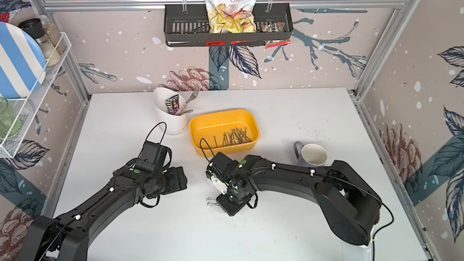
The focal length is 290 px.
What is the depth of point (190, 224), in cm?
89.0
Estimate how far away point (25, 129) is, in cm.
71.8
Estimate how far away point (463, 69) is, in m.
0.766
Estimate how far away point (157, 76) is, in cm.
122.4
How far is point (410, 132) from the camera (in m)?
0.996
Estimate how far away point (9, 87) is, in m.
0.751
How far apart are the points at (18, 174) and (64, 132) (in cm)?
32.0
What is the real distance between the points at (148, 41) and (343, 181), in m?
0.861
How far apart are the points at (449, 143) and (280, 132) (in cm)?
49.8
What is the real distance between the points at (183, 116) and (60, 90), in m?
0.495
